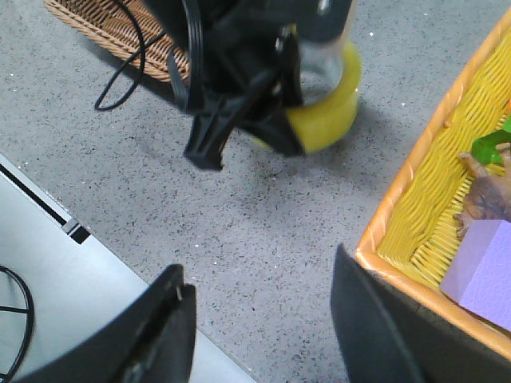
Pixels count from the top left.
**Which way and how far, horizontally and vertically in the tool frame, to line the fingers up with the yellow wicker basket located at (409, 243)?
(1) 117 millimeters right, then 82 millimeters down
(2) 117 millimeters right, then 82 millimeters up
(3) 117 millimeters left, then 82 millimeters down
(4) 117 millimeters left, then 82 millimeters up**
(1) 117 millimeters right, then 82 millimeters down

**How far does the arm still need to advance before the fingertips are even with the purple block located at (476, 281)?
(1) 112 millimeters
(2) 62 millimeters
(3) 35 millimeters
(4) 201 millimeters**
(1) 112 millimeters

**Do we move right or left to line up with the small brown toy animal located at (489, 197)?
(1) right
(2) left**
(1) right

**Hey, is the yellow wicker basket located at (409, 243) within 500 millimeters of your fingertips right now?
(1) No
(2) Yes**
(2) Yes

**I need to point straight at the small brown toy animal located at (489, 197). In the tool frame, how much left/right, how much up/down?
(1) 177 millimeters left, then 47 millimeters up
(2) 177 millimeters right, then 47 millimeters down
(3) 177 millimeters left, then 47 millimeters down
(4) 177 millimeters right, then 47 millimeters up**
(2) 177 millimeters right, then 47 millimeters down

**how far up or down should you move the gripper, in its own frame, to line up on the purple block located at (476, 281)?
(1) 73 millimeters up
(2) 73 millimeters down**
(2) 73 millimeters down

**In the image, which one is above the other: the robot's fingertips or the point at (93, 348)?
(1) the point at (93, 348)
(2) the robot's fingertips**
(2) the robot's fingertips

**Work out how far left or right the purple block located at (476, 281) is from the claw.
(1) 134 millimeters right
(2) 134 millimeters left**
(1) 134 millimeters right

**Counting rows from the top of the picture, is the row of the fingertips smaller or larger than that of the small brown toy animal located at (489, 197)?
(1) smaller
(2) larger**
(2) larger

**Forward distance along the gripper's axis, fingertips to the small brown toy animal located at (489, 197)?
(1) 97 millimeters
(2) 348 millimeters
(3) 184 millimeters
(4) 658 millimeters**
(3) 184 millimeters

